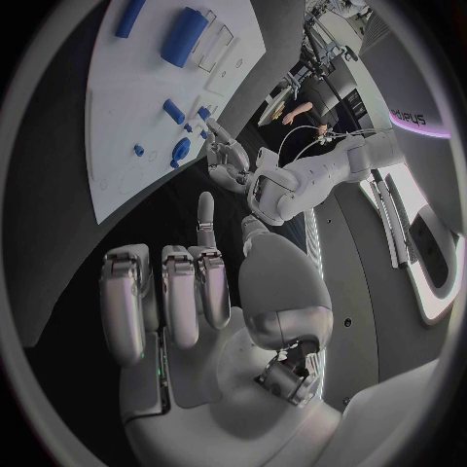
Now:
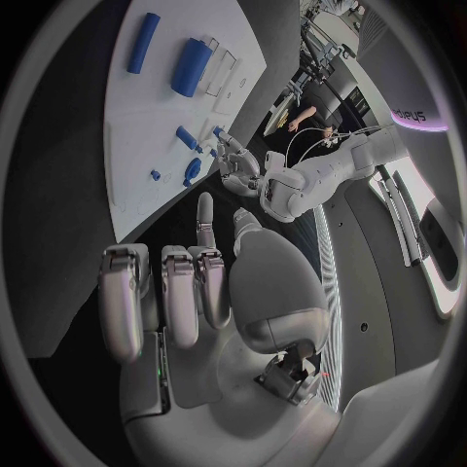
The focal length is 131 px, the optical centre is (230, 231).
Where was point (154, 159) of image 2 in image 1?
[138, 133]
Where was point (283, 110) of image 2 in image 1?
[279, 102]
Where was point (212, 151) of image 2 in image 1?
[203, 132]
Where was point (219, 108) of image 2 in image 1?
[212, 86]
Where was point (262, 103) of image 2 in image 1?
[258, 90]
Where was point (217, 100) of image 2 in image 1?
[210, 77]
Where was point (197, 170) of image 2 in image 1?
[185, 151]
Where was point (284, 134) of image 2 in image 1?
[279, 126]
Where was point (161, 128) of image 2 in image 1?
[148, 100]
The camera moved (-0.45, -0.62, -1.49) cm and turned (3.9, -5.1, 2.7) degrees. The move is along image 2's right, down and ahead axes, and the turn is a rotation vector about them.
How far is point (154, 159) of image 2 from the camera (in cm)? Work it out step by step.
Same point in image 1: (138, 133)
Lens distortion: too large to triangulate
Estimated depth ≈ 17.6 cm
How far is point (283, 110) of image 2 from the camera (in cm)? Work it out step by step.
Same point in image 1: (279, 102)
Lens distortion: too large to triangulate
Estimated depth ≈ 134.0 cm
